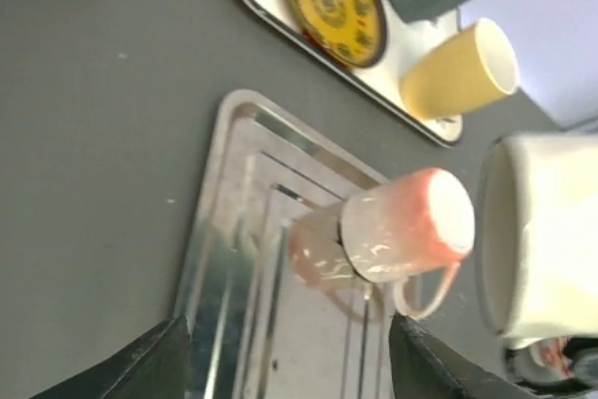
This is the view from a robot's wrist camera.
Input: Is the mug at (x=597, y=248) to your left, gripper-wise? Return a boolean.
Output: false
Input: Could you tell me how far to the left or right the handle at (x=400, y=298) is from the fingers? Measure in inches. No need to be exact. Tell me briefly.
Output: Probably 4 inches right.
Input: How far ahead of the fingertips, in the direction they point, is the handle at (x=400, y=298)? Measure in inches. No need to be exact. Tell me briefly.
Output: Estimated 9 inches.
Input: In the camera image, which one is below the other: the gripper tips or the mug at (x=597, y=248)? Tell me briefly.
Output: The gripper tips appear below the mug at (x=597, y=248) in the camera image.
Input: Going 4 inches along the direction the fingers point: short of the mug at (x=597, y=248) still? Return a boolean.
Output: false
